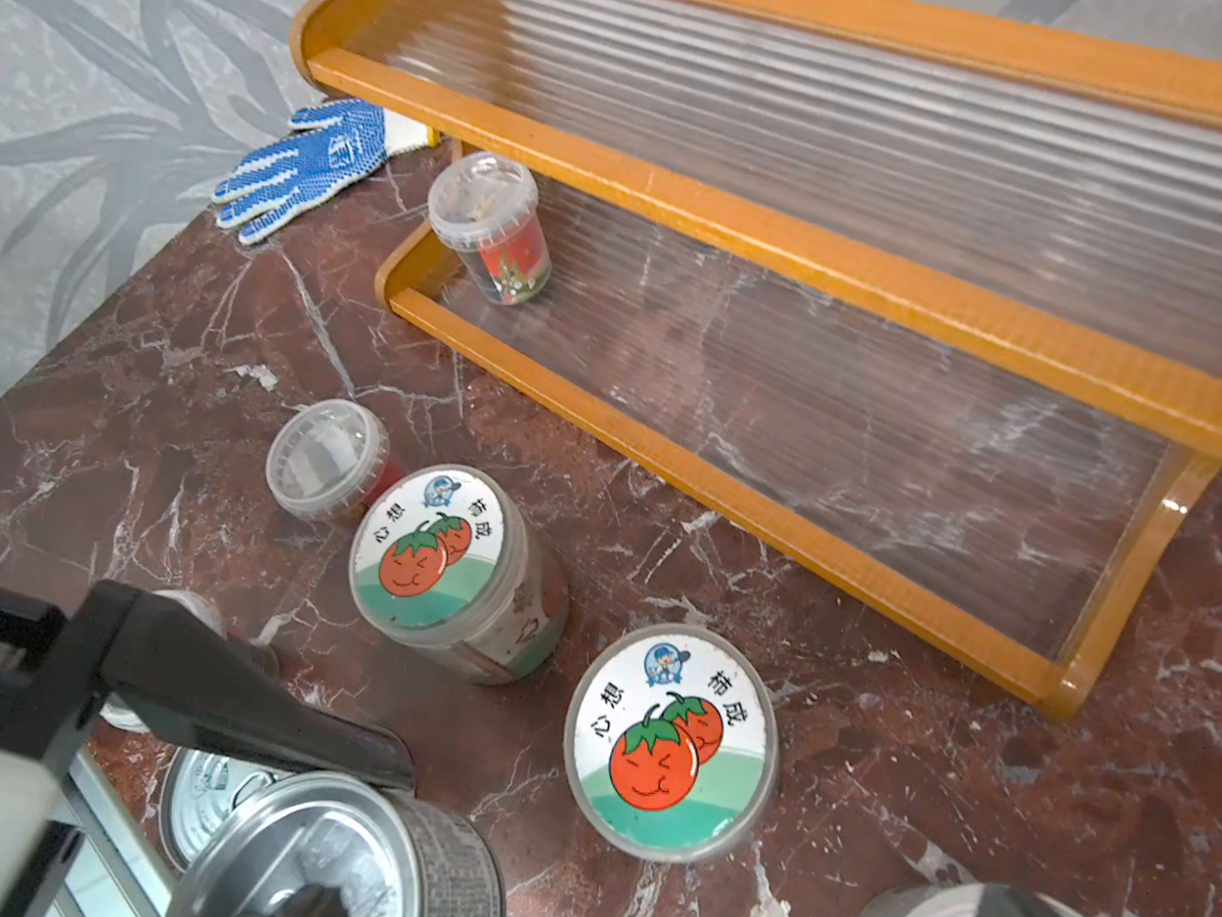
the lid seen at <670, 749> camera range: 0.252 m
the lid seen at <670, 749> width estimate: 0.082 m
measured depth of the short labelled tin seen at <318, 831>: 0.186 m
